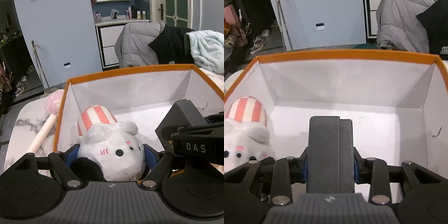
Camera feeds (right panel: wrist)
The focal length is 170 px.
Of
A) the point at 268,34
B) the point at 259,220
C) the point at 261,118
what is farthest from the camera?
the point at 268,34

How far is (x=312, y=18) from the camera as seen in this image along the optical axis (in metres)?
1.533

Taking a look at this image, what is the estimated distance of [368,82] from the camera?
0.856 ft

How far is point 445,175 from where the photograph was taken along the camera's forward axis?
14.4 centimetres

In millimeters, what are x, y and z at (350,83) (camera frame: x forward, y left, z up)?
(269, -23, 46)

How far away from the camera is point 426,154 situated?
22.6 centimetres

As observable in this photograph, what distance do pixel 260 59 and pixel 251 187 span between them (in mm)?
254

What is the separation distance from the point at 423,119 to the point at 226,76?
2.264 metres

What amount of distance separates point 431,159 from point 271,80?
0.970 feet

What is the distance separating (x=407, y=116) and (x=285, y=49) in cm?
171.2

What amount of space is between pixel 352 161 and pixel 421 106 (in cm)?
22.3

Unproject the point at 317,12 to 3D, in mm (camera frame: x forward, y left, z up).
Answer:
(1477, 181, 994)

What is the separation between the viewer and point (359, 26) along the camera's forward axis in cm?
159.1

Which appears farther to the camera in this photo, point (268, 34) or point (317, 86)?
point (268, 34)

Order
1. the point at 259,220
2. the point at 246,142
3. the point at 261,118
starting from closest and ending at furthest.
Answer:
the point at 259,220 → the point at 246,142 → the point at 261,118

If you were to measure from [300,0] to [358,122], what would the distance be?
1.598 m

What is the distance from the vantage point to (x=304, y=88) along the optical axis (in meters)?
0.297

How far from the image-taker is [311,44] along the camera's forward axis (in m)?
1.793

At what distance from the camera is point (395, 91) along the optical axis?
26.2 centimetres

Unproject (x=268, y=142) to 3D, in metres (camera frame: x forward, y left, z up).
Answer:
(0.165, 0.070, -0.032)

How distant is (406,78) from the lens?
237mm

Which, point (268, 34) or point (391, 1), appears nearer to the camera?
point (391, 1)

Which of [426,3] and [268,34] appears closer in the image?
[426,3]
